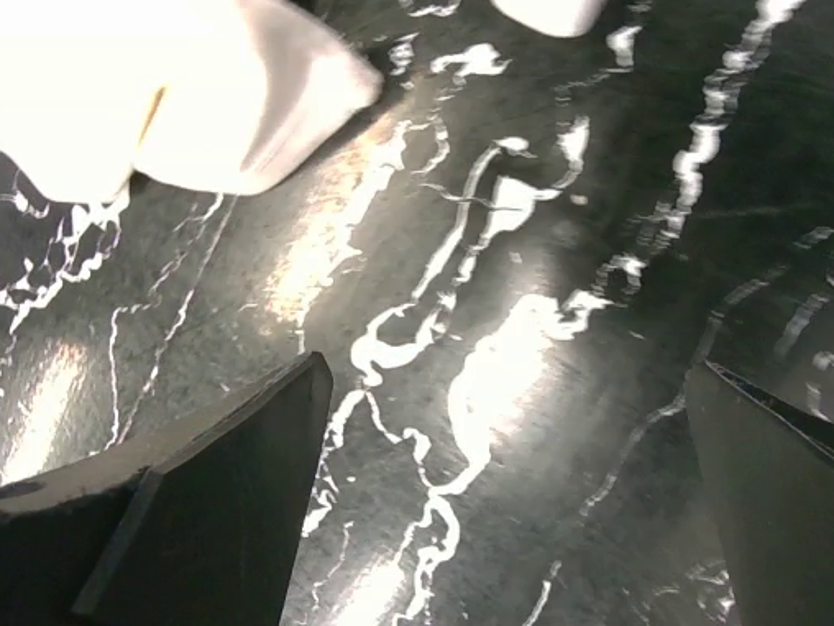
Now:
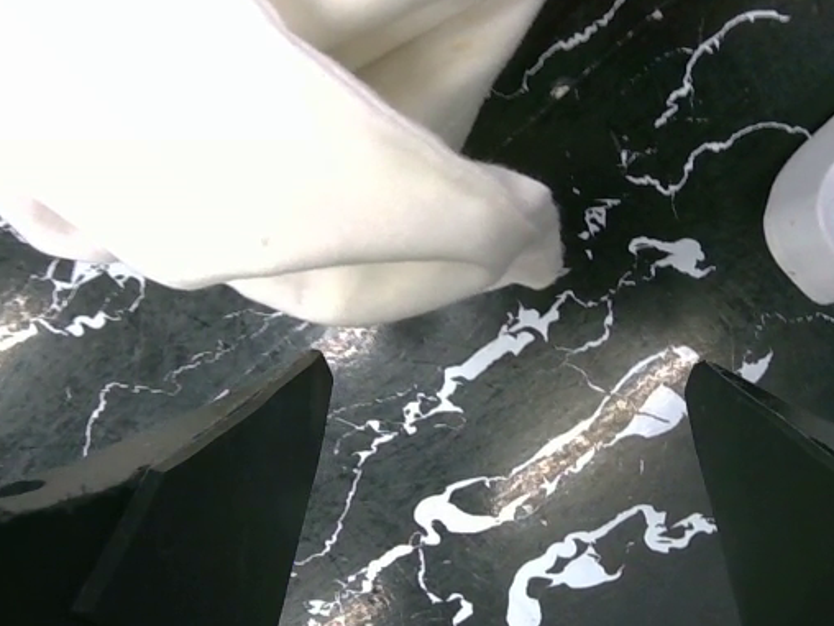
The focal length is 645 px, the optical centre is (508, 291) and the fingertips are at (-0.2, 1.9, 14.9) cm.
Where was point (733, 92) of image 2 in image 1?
out of view
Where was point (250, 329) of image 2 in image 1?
[193, 233]
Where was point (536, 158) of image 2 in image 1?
[345, 23]
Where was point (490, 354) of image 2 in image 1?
[365, 195]
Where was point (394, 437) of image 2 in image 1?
[319, 293]
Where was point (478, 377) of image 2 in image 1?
[363, 218]
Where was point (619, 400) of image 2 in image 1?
[476, 203]
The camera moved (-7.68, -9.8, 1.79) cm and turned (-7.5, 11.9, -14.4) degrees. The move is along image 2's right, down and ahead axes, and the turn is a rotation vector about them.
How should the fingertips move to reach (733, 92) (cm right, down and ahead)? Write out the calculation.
Same point in image 1: out of view, so can't triangulate
Estimated depth ≈ 16.4 cm
Right of the camera = (x - centre x) * depth / focal length = (733 - 508) * 16.4 / 645 = 5.7 cm
Down from the camera = (y - centre y) * depth / focal length = (92 - 291) * 16.4 / 645 = -5.1 cm
From the fingertips = (right, down, depth) - fingertips = (5.7, -5.1, 16.4) - (-0.2, 1.9, 14.9) = (5.9, -7.0, 1.5) cm
Would the fingertips close on that exact spot? no
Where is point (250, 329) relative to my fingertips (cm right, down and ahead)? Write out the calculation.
Same point in image 1: (193, 233)
Lens distortion: small
Without the rotation = (193, 233) rotated by (7.5, -11.9, 14.4) degrees = (35, 23)
Shift in y = 23 - 329 = -306 px
Pixels from centre = 23 - 291 = -268 px
Depth = (focal length * move down - pixels from centre * move ahead) / shift = (645 * (-9.8) - (-268) * 1.79) / (-306) = (-6321 - (-479.72)) / (-306) = -5841.28 / (-306) = 19.1 cm
Right of the camera = (x - centre x) * depth / focal length = (250 - 508) * 19.1 / 645 = -7.6 cm
Down from the camera = (y - centre y) * depth / focal length = (329 - 291) * 19.1 / 645 = 1.1 cm
From the fingertips = (right, down, depth) - fingertips = (-7.6, 1.1, 19.1) - (-0.2, 1.9, 14.9) = (-7.4, -0.8, 4.2) cm
Would the fingertips close on that exact spot? no
